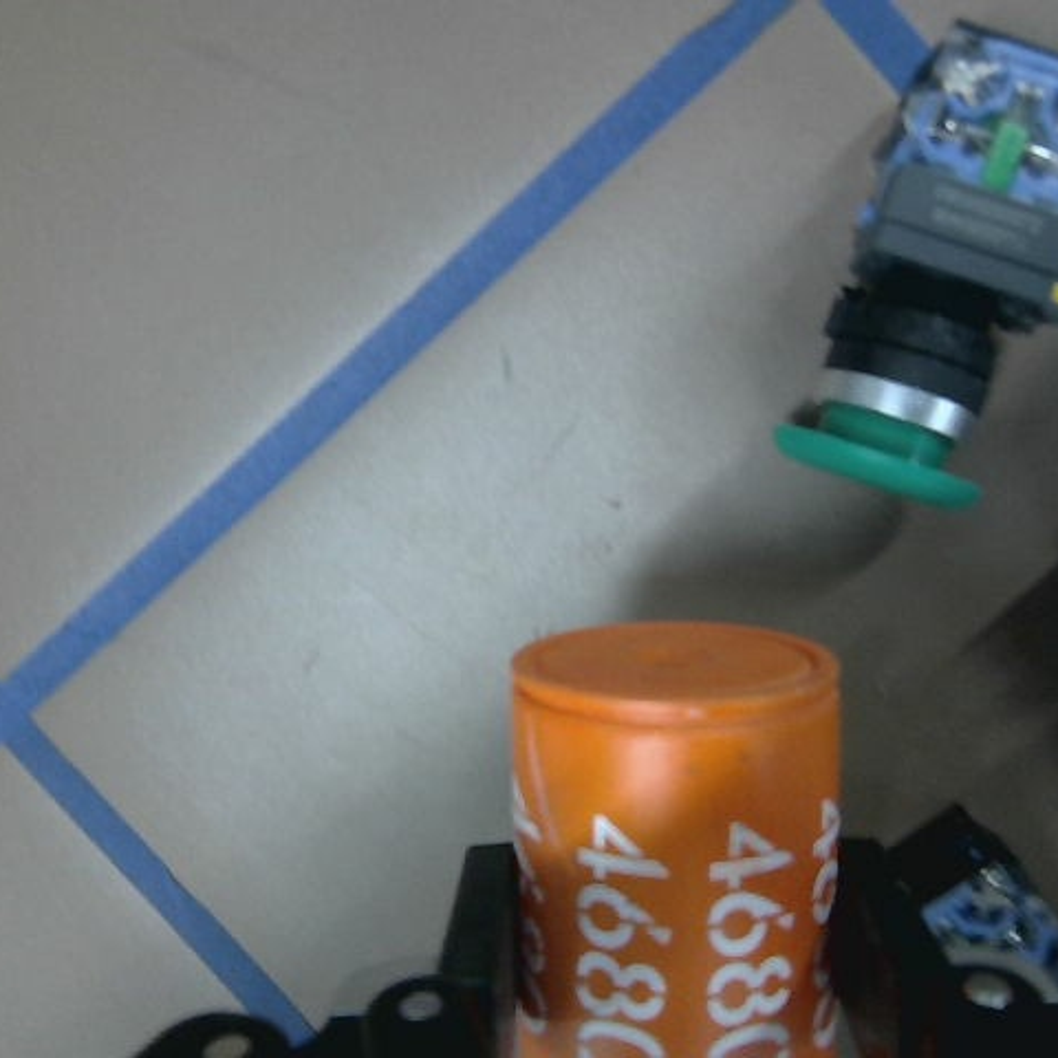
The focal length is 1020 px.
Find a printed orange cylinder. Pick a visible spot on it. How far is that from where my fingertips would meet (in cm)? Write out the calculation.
Where the fingertips would meet: pixel (669, 899), depth ≈ 16.0 cm
Printed orange cylinder: pixel (675, 743), depth ≈ 12.5 cm
Forward = object depth − fingertip depth = 12.5 − 16.0 = -3.5 cm
Right of the fingertips ≈ -0.2 cm
Down from the fingertips ≈ -3.2 cm
Total distance = √(forward² + right² + down²) = √((-3.5)² + (-0.2)² + (-3.2)²) = 4.7 cm
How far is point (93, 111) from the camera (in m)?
0.215
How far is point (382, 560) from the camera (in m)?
0.222
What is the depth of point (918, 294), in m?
0.178
